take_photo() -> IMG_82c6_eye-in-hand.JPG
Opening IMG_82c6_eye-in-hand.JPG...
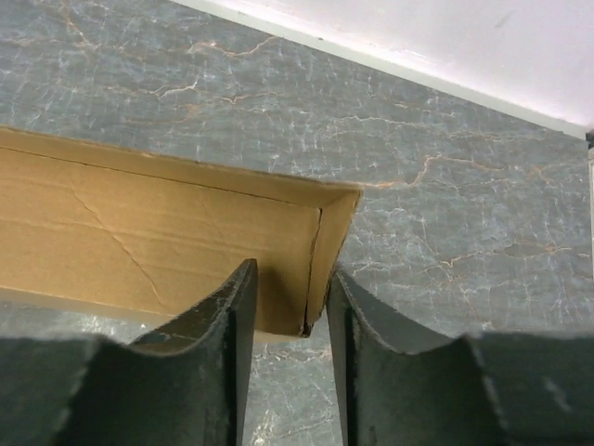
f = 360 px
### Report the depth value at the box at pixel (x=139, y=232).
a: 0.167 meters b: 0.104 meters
a

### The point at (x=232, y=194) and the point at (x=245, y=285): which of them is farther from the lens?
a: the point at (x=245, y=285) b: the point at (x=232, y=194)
b

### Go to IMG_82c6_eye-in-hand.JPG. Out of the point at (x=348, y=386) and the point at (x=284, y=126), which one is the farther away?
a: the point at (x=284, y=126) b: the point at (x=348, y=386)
a

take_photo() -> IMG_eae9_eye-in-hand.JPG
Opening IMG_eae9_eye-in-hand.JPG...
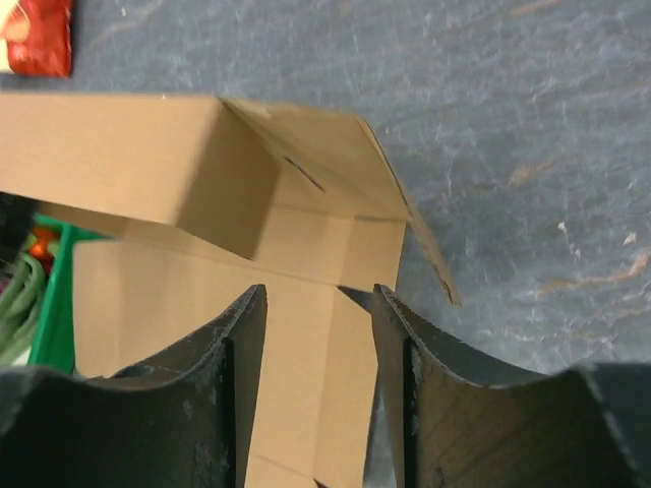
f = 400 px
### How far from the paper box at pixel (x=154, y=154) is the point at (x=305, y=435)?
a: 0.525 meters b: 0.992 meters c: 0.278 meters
c

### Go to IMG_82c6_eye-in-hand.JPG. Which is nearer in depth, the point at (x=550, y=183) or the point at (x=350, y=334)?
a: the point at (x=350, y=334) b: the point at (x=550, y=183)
a

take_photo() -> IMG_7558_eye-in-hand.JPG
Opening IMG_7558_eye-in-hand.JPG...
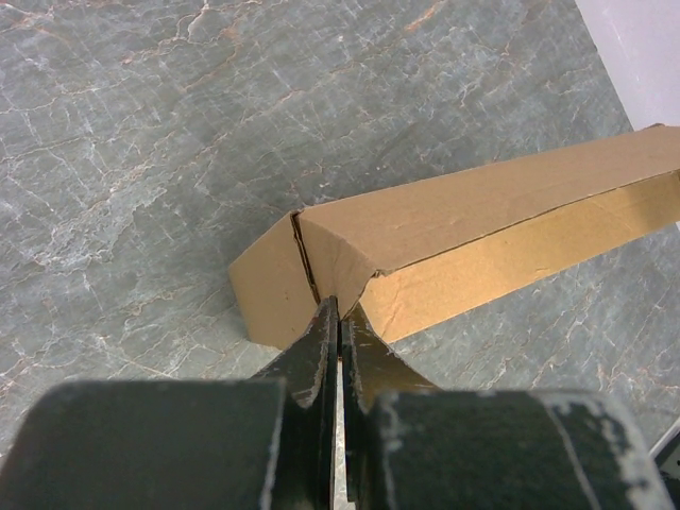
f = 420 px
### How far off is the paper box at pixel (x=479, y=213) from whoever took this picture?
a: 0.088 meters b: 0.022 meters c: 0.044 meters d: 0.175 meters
d

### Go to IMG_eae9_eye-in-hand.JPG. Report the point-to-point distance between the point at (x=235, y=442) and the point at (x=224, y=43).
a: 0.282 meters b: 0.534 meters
b

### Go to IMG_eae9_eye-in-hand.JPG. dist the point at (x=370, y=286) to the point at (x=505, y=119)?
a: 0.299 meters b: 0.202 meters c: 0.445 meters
b

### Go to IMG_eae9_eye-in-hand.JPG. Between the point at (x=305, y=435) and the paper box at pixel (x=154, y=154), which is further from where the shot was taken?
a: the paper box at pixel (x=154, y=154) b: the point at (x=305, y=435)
b

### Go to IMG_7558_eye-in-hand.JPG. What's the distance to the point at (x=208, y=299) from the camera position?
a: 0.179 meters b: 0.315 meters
b

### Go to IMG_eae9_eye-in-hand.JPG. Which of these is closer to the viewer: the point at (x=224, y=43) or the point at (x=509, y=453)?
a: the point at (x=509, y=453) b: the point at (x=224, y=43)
a

